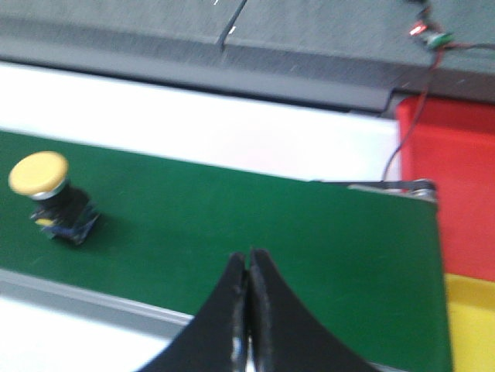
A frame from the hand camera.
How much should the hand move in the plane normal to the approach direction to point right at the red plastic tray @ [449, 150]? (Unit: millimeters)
248 mm to the right, 66 mm down
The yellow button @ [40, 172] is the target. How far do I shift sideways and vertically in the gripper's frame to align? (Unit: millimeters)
151 mm to the left, 23 mm down
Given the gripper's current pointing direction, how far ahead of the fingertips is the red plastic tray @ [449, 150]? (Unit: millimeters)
about 362 mm
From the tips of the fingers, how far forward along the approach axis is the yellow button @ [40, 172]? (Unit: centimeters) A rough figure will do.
about 16 cm
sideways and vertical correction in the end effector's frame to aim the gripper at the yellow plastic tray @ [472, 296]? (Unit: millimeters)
198 mm to the right, 149 mm down
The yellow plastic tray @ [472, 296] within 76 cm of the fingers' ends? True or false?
true
